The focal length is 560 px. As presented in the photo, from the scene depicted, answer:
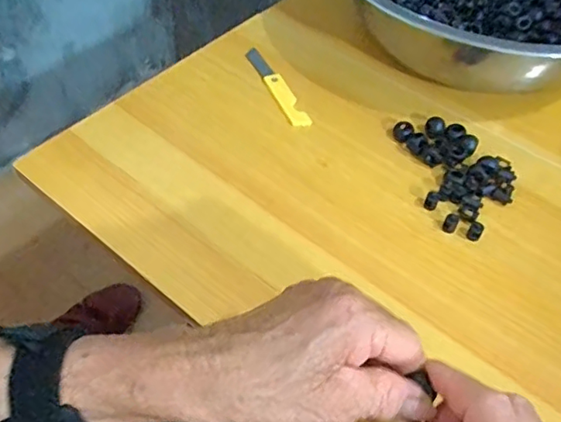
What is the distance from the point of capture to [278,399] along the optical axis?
0.239 meters

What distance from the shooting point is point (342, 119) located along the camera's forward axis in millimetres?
494

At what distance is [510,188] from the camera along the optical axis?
43.6 cm

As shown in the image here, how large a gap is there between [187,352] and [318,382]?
5.9 centimetres

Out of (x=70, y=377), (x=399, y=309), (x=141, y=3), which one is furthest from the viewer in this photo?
(x=141, y=3)

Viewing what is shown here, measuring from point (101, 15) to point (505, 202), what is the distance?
931mm

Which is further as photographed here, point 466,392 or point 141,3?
point 141,3

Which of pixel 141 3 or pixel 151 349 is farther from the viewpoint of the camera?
pixel 141 3

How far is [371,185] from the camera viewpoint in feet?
1.458

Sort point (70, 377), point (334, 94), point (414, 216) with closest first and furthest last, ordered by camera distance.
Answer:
point (70, 377) → point (414, 216) → point (334, 94)

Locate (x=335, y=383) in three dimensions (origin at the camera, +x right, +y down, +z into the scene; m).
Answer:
(0.025, 0.078, 0.251)

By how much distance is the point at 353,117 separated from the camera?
0.496 m

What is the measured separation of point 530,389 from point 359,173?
0.199 m

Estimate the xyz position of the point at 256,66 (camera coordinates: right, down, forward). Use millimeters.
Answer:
(-22, -136, 527)

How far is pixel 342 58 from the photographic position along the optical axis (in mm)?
539

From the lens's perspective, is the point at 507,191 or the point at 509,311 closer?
the point at 509,311

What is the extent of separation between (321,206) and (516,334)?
16.5 centimetres

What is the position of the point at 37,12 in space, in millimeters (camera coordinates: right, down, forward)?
(-442, -362, 1016)

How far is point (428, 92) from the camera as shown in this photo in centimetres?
50.8

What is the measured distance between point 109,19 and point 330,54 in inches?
28.73

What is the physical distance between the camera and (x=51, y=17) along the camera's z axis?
40.96 inches

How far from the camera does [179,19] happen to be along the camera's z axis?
1181 mm

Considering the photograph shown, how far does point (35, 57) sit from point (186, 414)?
100.6cm
